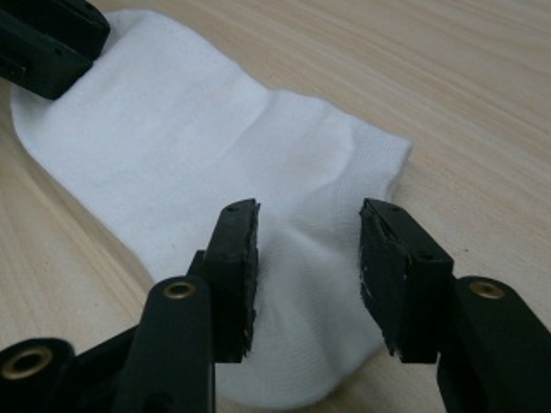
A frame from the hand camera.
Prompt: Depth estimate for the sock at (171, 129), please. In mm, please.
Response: 142

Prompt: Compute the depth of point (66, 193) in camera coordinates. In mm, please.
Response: 143

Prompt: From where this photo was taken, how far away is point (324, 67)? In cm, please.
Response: 16.3

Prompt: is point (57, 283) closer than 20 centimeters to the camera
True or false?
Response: true

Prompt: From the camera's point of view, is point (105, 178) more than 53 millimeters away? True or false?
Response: true

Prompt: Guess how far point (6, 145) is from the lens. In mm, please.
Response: 158

